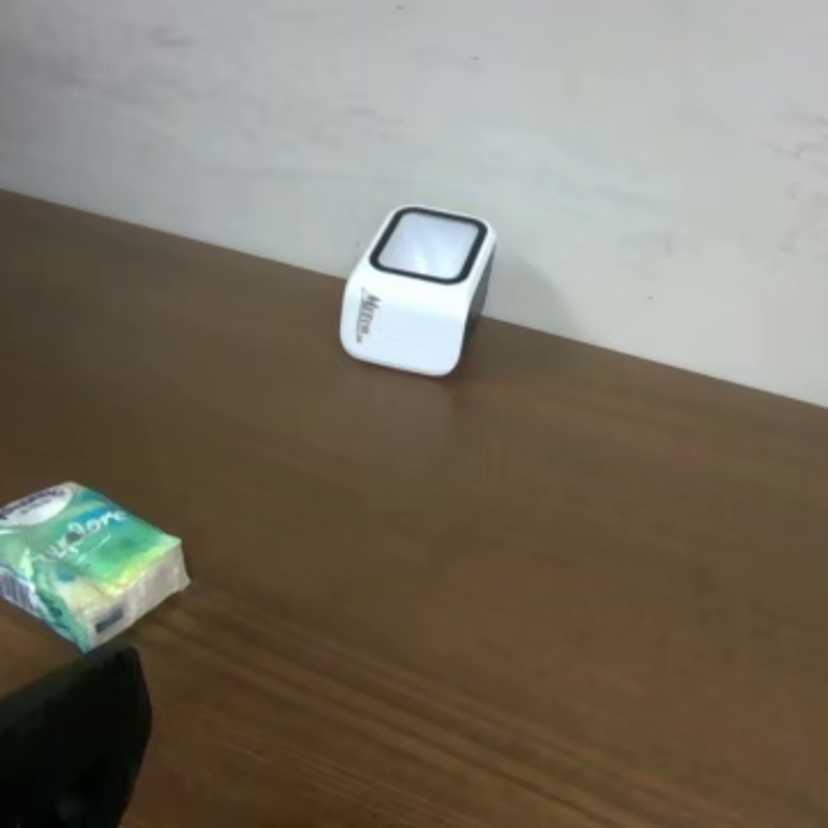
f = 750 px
> How far is the packet from where the picture was taken? Tell me briefly. It may not be in the frame, in which case answer "none".
The camera is separated from the packet by 29.4cm.
> Locate the scanner and estimate the distance from the camera (cm). It may not be in the frame, in which case answer "none".
(417, 293), 52.4cm
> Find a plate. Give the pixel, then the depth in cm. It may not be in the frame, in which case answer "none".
none
